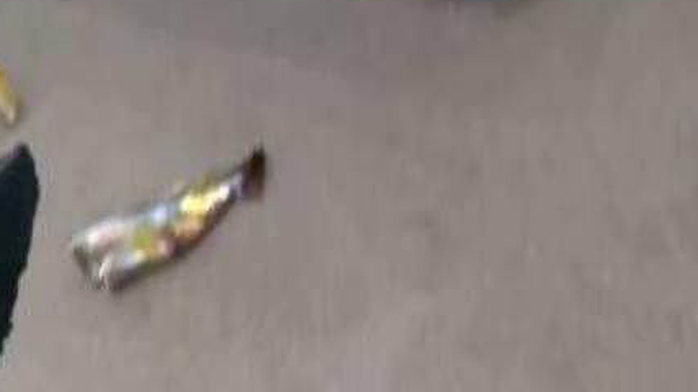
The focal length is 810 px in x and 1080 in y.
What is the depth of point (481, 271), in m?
0.715
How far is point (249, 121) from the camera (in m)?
0.921
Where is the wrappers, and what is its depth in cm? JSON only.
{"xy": [164, 218], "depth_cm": 82.1}
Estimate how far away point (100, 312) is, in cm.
78.4
